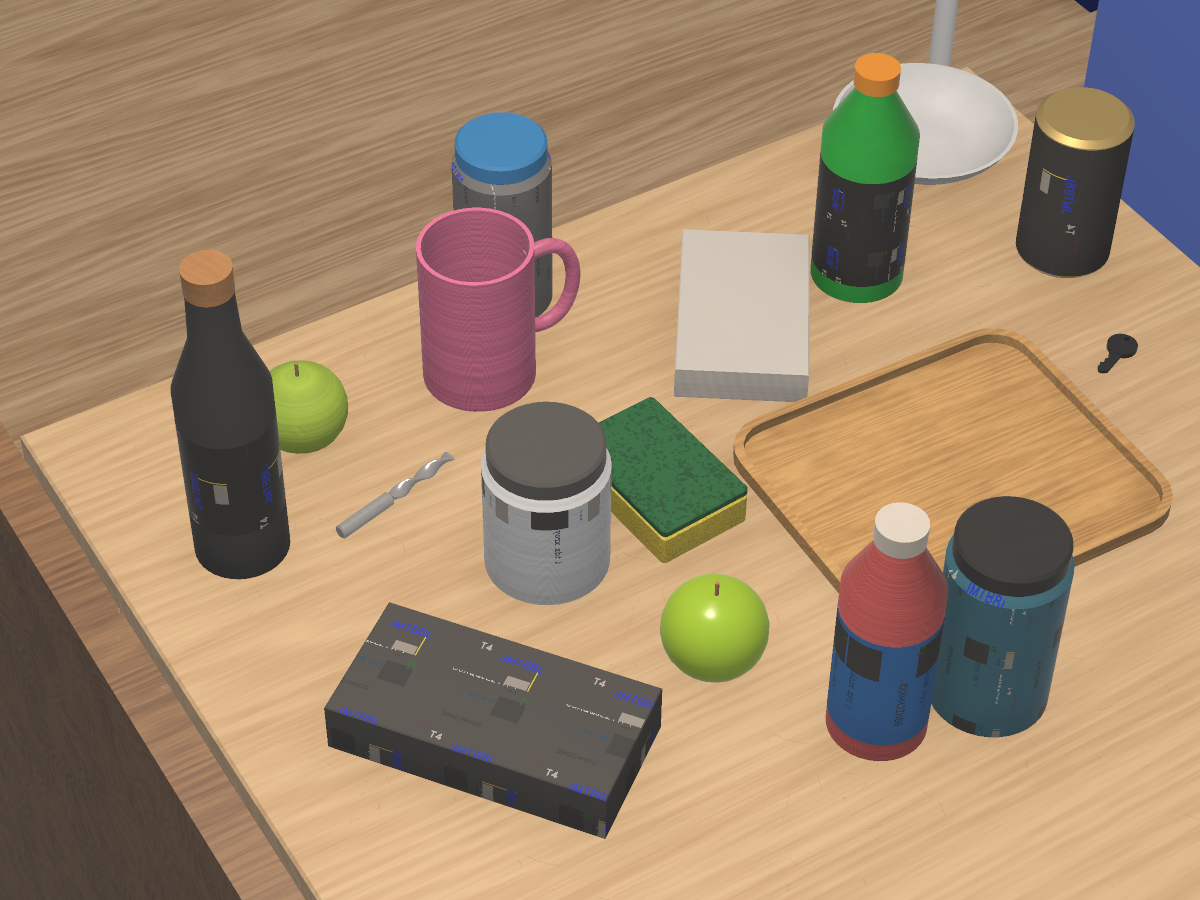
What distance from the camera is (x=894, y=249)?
1.780 metres

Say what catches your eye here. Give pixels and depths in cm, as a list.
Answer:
- key (1118, 351): 176.7 cm
- jar (546, 503): 154.2 cm

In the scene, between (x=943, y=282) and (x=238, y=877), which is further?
(x=943, y=282)

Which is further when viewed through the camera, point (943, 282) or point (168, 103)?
point (168, 103)

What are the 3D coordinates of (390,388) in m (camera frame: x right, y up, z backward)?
(-0.140, 0.041, -1.742)

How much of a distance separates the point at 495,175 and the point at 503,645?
328 millimetres

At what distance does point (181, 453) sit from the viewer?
1566mm

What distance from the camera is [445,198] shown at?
3.263 metres

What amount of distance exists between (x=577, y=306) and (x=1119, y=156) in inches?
14.94

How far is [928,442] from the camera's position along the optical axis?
1706 millimetres

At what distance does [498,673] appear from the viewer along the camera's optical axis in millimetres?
1522

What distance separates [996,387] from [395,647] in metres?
0.464

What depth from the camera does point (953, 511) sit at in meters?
1.663

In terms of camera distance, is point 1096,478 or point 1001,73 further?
point 1001,73

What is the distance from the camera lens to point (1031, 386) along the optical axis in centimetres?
174.4

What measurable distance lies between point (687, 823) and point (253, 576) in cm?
32.4

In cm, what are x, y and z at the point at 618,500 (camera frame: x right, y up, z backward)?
(1.2, -3.2, -164.5)

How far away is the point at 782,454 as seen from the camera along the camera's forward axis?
1.697 meters
